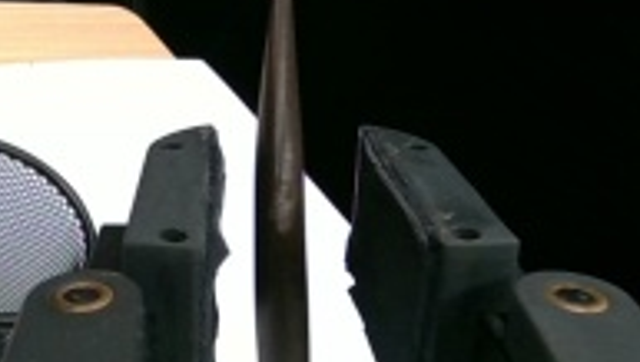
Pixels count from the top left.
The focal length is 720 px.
With the comb at (280, 224) set to zero depth, the spot at pixel (303, 4) sits at 1247 millimeters.
From the camera's viewpoint, the farther of the spot at pixel (518, 214) and the spot at pixel (170, 71) is the spot at pixel (518, 214).
When the spot at pixel (87, 347) and the spot at pixel (184, 8) are compared by camera distance, the farther is the spot at pixel (184, 8).
Judging by eye, the spot at pixel (585, 297) is 78 millimeters from the camera.
The range from the camera to the spot at pixel (24, 127) is 444 millimeters.
